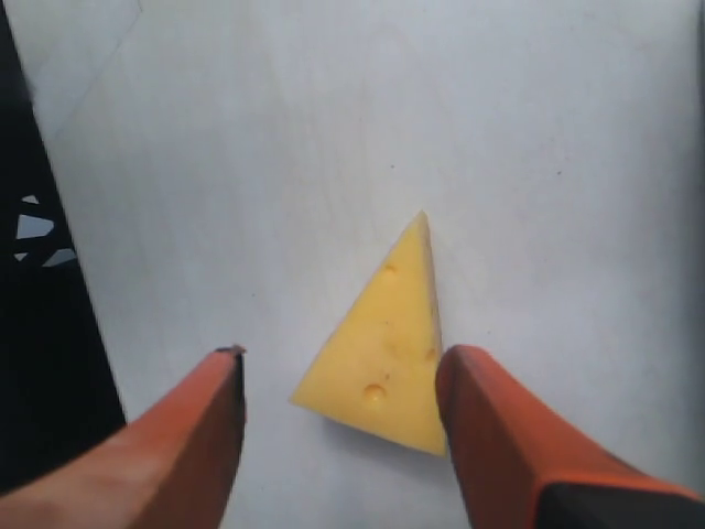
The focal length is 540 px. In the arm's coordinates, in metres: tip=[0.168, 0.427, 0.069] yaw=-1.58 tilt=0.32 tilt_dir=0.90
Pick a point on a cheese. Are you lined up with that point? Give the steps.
Cheese: pixel (386, 343)
Going straight down, the gripper lands at: (382, 326)
Error right in the image ≈ 0.002 m
Error up in the image ≈ -0.005 m
Image right, in the arm's axes = (cos(yaw), sin(yaw)) = (cos(-1.58), sin(-1.58)) = (-0.009, -1.000)
Image up, in the arm's axes = (-sin(yaw), cos(yaw)) = (1.000, -0.009)
Move = error right × image right + error up × image up = 0.002 × (-0.009, -1.000) + (-0.005) × (1.000, -0.009) = (-0.005, -0.002) m
New position = tip + move = (0.168, 0.427) + (-0.005, -0.002) = (0.163, 0.425) m
Length of the move = √((-0.005)² + (-0.002)²) = 0.005 m
Lined up (within 0.02 m)? 0.005 < 0.02, so yes
